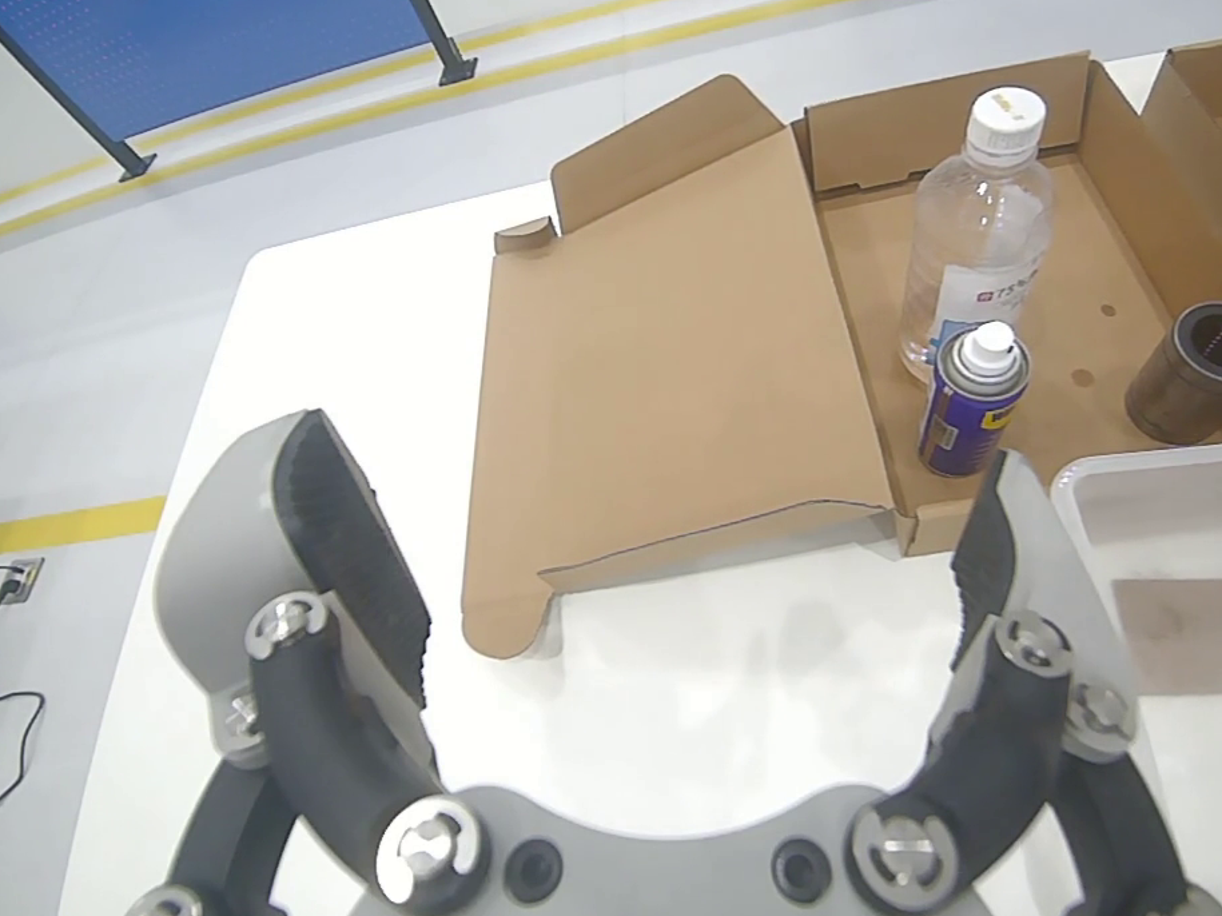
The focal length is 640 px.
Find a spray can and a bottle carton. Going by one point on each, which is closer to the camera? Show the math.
Spray can: pixel (972, 394), depth ≈ 30.5 cm
Bottle carton: pixel (839, 140), depth ≈ 47.6 cm
Depths: 30.5 < 47.6
Closer: spray can
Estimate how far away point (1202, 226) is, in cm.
36.1
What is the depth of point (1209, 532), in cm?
33.2
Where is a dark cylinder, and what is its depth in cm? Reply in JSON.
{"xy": [1206, 366], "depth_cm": 30.9}
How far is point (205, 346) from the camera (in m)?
1.861
